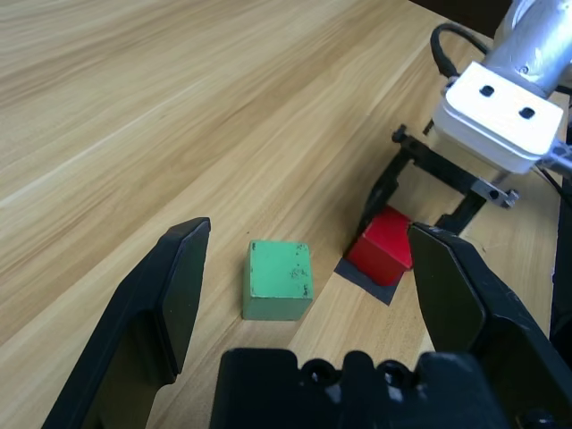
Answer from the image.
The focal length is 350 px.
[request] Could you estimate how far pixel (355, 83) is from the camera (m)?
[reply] 0.439 m
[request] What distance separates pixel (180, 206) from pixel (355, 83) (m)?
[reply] 0.279 m
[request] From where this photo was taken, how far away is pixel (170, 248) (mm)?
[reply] 93 mm
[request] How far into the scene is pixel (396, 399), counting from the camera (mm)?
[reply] 57 mm
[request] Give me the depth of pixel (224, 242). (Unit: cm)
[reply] 27.3 cm
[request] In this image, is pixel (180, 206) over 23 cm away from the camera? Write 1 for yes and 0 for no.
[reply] 1
